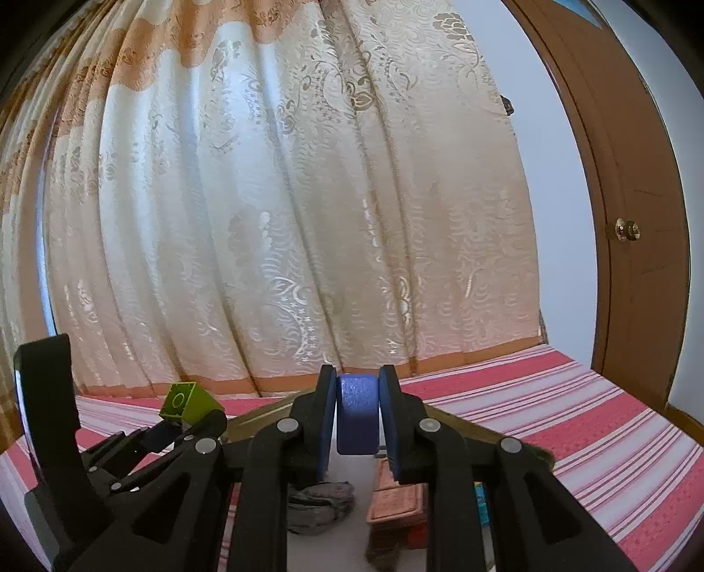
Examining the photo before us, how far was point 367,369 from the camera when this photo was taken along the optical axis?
43.0 centimetres

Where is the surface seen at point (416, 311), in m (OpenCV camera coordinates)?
(0.089, 0.012, 0.388)

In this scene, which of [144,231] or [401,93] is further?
[144,231]

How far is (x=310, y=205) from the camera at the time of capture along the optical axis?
1.270ft

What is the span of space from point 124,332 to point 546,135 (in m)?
0.975

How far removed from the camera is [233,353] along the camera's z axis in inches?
16.06

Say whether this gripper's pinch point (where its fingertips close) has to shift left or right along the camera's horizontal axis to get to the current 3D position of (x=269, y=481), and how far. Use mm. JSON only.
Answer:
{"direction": "left", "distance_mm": 22}

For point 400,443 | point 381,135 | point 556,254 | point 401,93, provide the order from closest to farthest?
point 400,443, point 401,93, point 381,135, point 556,254

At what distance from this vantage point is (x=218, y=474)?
0.058 metres

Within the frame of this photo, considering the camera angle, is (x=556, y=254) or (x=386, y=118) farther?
(x=556, y=254)

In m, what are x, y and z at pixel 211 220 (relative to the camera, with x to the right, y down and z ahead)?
(-0.229, -0.133, 0.376)

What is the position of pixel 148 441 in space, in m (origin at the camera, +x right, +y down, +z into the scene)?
(-0.149, 0.100, 0.133)

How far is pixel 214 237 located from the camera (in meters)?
0.383

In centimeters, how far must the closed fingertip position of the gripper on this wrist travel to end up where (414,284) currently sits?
26.7

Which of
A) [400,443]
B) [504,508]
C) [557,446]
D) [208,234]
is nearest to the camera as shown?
[504,508]

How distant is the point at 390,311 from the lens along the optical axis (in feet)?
1.287

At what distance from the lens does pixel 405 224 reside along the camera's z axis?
352mm

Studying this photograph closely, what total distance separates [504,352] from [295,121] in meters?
0.534

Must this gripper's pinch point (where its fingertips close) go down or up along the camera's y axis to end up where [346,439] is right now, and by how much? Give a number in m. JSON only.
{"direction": "down", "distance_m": 0.025}

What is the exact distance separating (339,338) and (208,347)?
22.1 centimetres

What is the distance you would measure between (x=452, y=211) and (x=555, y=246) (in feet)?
0.992

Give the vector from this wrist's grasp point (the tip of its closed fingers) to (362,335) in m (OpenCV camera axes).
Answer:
(0.011, 0.014, 0.287)

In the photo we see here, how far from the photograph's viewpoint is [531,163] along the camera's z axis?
1.361 feet

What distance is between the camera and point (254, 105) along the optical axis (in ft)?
1.006

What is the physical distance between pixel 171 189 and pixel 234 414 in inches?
14.84

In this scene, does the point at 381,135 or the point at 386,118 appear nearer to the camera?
the point at 386,118

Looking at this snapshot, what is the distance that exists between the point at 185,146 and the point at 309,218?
26.9cm
